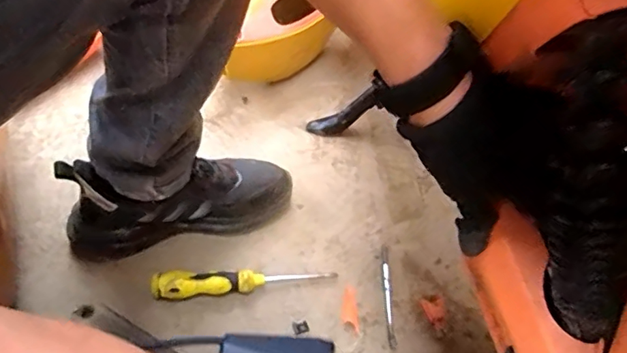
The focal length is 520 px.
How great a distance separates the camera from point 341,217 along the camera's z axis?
0.682 meters

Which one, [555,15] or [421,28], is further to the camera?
[421,28]

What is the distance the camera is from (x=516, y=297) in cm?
34.1

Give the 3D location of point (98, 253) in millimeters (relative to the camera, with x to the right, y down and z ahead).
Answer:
(-243, 87, 590)

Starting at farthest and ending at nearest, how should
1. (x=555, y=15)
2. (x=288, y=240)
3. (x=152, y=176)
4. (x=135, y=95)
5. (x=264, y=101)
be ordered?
(x=264, y=101), (x=288, y=240), (x=152, y=176), (x=135, y=95), (x=555, y=15)

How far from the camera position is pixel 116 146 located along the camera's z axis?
0.509 meters

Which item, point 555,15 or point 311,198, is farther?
point 311,198

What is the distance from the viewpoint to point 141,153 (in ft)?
1.655

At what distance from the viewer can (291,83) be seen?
2.942 feet

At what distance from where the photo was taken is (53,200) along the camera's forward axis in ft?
2.201

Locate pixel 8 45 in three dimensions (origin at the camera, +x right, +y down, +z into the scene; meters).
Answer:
(-0.196, -0.084, 0.336)

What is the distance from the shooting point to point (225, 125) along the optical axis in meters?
0.791

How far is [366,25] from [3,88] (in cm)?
26.1

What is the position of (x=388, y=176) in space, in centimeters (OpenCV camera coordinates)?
(10.8, 0.0, 74.8)

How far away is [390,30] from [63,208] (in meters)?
0.538

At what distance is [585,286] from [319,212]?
16.44 inches

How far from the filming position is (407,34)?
0.292 metres

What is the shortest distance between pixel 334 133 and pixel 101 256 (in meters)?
0.369

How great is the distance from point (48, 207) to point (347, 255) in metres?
0.382

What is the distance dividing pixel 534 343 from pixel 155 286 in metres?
0.388

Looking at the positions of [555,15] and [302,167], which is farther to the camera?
[302,167]

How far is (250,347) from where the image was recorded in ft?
1.028

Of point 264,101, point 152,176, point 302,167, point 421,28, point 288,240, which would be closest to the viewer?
point 421,28
